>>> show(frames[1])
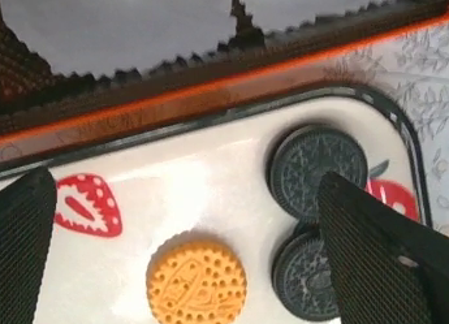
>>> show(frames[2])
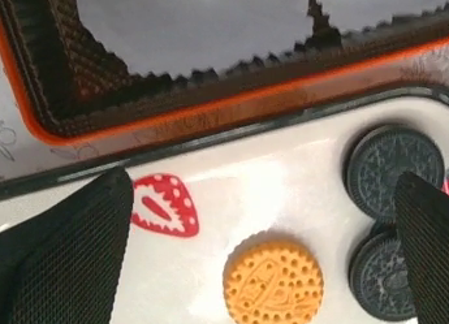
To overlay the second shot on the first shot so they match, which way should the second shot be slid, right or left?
left
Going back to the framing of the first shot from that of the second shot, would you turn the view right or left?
right
